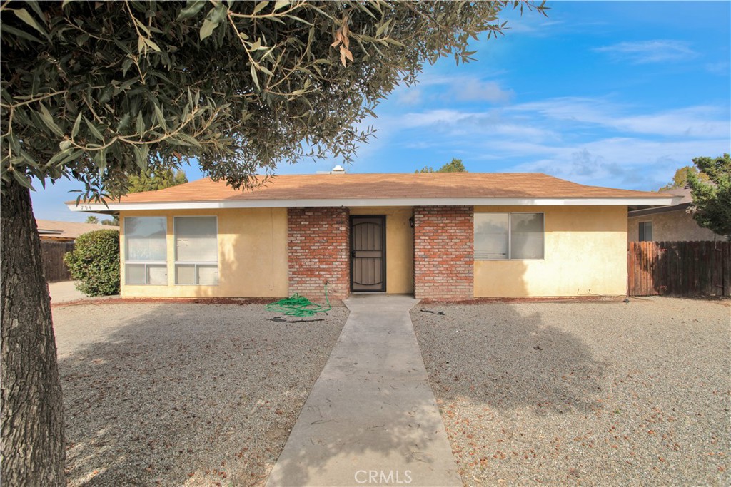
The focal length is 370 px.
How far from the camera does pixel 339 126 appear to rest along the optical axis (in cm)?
289

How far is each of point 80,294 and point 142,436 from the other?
1204cm

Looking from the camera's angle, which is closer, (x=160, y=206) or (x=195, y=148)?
(x=195, y=148)

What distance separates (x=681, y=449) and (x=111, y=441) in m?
4.78

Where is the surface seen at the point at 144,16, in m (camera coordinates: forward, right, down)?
(1.64, -0.99, -1.02)

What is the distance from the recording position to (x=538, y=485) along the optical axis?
259 centimetres

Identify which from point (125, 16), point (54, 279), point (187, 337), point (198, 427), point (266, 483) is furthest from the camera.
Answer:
point (54, 279)

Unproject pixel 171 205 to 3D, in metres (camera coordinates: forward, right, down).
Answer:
(9.49, -5.03, -0.98)

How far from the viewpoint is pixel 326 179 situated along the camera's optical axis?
1245 centimetres

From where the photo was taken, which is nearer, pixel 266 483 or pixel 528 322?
pixel 266 483

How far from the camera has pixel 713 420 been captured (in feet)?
11.5

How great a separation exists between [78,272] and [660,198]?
52.8 feet

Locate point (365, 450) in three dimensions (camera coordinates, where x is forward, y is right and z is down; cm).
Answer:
(297, 0, 169)

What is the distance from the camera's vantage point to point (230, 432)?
3275 mm

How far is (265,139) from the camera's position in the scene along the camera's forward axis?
2916 millimetres

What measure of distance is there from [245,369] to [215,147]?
3.69 metres

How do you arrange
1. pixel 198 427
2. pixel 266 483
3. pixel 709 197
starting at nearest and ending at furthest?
pixel 266 483 < pixel 198 427 < pixel 709 197

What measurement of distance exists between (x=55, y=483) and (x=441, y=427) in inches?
109

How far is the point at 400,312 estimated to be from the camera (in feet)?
26.6

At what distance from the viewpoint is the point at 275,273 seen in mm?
9977

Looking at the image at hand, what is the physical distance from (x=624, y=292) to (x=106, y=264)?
1472cm

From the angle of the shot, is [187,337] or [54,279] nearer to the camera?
[187,337]

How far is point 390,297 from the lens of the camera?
9.79 meters
